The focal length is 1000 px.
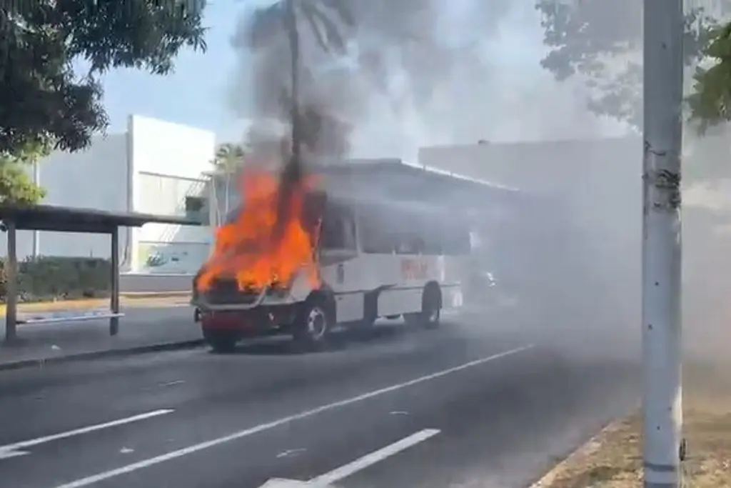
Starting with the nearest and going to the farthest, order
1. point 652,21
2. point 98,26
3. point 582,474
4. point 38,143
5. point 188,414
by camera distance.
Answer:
point 652,21 → point 582,474 → point 188,414 → point 98,26 → point 38,143

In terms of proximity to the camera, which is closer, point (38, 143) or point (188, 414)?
point (188, 414)

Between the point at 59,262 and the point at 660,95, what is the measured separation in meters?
29.4

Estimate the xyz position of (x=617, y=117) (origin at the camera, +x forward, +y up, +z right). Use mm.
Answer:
(9961, 1260, 2510)

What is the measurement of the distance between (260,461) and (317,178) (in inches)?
289

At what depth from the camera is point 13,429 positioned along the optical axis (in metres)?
7.82

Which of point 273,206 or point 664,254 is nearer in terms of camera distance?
point 664,254

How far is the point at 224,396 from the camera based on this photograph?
9578 millimetres

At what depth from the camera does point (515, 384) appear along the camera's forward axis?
10344 mm

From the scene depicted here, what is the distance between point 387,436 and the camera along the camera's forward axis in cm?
739

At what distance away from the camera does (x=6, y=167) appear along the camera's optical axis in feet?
55.5

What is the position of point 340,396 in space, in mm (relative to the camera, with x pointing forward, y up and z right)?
(9492, -1445, -234)

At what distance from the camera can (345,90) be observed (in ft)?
37.1

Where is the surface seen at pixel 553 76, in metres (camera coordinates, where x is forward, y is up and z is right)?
(9.54, 1.60, 1.80)

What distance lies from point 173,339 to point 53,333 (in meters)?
2.76

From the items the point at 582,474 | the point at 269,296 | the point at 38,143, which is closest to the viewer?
the point at 582,474

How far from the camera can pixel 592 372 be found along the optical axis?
1130cm

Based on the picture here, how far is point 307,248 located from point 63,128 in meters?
4.52

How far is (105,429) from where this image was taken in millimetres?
7809

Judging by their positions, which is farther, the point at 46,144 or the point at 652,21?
the point at 46,144

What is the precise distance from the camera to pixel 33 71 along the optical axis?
34.2 ft

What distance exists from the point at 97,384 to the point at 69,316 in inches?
197

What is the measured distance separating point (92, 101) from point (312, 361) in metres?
4.20
